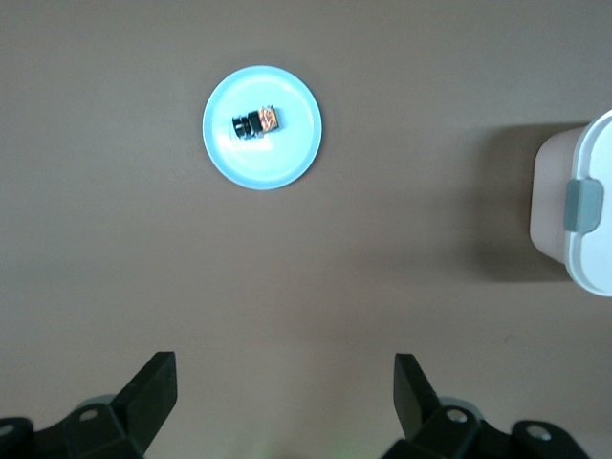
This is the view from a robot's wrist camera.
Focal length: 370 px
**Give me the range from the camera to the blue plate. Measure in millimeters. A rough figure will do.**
Looking through the camera, the blue plate is about 592 mm away.

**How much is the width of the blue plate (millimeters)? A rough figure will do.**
For the blue plate, the width is 185 mm.

